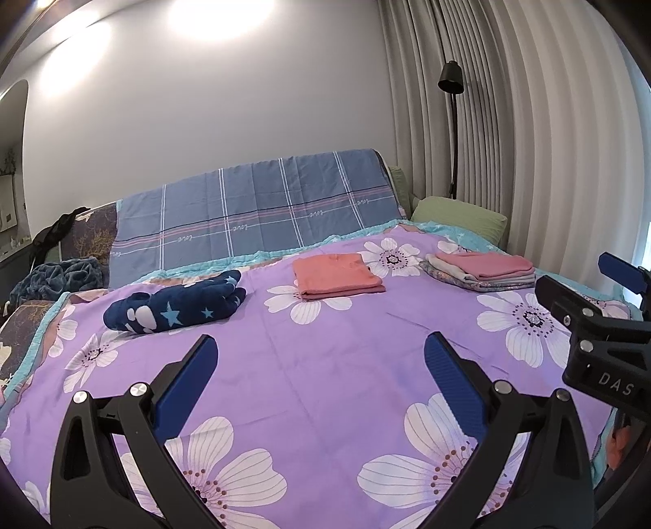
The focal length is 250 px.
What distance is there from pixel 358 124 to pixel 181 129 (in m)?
1.09

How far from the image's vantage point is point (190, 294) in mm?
486

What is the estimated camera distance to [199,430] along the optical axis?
25.1cm

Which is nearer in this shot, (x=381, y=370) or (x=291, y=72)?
(x=381, y=370)

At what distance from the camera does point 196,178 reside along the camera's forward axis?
3.507 ft

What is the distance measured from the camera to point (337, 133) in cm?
141.0

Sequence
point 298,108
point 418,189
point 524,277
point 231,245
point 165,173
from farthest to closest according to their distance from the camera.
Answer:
point 418,189, point 298,108, point 165,173, point 231,245, point 524,277

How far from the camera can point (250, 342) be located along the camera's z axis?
0.42 meters

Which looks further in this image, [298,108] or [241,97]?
[298,108]

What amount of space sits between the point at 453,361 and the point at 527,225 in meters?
1.23

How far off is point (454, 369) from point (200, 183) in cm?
125.1

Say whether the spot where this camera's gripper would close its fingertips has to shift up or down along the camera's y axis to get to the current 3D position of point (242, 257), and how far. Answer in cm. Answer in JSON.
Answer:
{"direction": "up", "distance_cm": 6.1}

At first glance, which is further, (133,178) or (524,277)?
(133,178)

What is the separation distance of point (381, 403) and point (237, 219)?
0.98 metres

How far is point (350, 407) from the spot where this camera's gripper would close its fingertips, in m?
0.22

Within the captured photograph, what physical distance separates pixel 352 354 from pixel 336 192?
39.39 inches

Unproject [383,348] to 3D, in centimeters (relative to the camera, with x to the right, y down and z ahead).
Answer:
(9.5, 13.2, 36.9)

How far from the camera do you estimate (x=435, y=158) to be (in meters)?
1.28

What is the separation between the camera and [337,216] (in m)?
1.20

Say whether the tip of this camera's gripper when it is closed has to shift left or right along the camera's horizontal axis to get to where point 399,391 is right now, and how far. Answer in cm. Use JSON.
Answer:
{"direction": "right", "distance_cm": 10.3}

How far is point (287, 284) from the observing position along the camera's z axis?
651mm

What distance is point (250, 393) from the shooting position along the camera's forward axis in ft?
1.03

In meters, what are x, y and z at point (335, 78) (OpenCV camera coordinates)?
(0.086, -1.188, 1.284)

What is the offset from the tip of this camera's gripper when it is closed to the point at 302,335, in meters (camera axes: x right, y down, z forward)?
(-0.034, 0.090, 0.293)

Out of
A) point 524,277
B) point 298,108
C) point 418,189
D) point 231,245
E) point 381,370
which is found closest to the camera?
point 381,370

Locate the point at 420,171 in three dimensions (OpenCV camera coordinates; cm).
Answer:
(63.2, -60.3, 146.0)

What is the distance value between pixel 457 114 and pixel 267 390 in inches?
57.40
